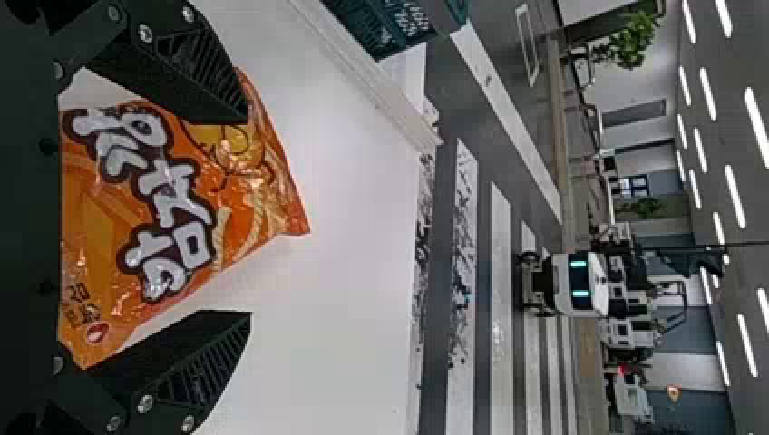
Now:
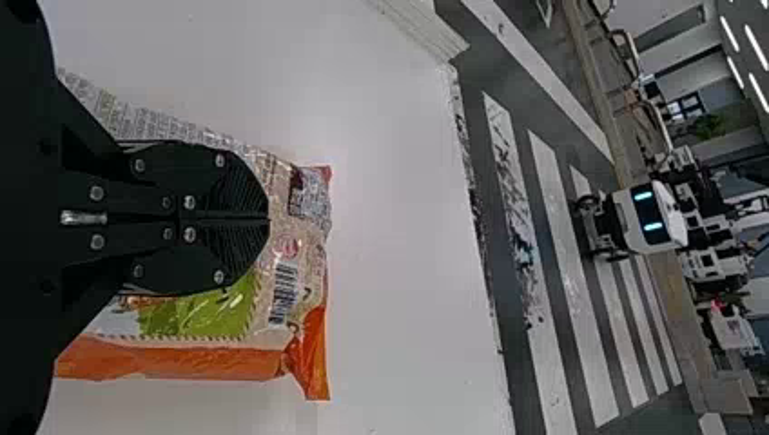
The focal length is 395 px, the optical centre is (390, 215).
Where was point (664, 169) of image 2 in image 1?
[604, 239]
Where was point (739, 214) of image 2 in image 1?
[657, 293]
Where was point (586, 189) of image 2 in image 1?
[532, 245]
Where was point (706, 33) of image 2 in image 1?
[663, 125]
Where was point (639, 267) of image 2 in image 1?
[562, 326]
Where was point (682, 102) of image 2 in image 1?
[633, 181]
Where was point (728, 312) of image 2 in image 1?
[629, 380]
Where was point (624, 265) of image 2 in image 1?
[550, 322]
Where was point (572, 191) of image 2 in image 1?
[518, 245]
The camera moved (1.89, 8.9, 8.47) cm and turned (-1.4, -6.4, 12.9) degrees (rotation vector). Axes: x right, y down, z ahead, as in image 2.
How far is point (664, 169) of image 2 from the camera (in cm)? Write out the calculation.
Match in image 1: (604, 239)
Lens distortion: small
Corrected for the turn = (604, 239) rotated by (1.4, 6.4, -12.9) degrees = (664, 174)
Parallax in y = 174 − 169 = 5 px, too small to triangulate
Estimated depth ≈ 712.6 cm
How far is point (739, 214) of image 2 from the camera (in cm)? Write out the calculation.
Match in image 1: (657, 293)
Lens distortion: small
Corrected for the turn = (657, 293) rotated by (1.4, 6.4, -12.9) degrees = (737, 218)
Parallax in y = 218 − 214 = 4 px, too small to triangulate
Estimated depth ≈ 884.4 cm
